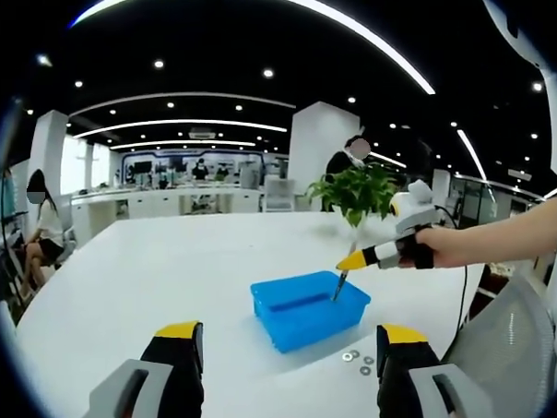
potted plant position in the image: [355, 188]
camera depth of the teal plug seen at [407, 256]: not in frame
